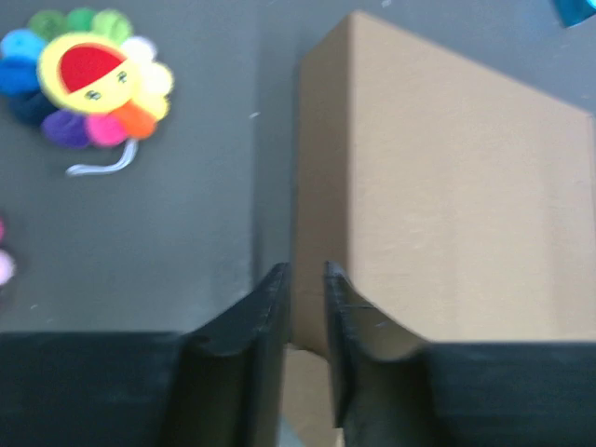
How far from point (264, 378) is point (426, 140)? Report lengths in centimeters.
about 17.7 cm

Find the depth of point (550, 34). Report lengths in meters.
about 0.416 m

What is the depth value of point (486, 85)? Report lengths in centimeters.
about 23.6 cm

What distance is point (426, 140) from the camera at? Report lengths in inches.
about 8.1 in

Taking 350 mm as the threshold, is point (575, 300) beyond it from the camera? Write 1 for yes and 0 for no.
0

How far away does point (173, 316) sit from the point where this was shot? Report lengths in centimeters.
about 18.9 cm

